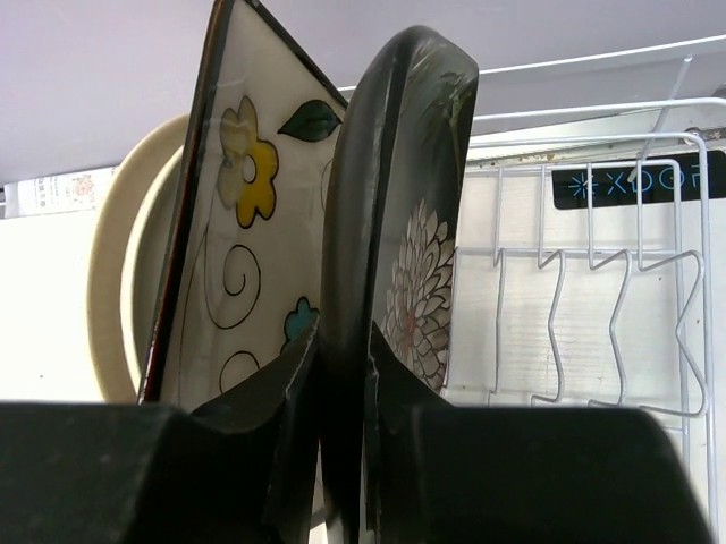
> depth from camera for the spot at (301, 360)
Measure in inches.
It's roughly 4.1 in from the lens.
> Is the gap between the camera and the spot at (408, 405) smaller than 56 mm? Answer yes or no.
No
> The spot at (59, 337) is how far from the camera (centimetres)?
43.8 cm or so.
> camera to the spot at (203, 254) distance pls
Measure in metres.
The spot at (203, 254) sits about 0.152 m away.
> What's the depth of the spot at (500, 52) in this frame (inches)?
11.1 in, roughly.
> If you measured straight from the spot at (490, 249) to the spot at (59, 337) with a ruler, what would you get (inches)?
About 16.5 in.
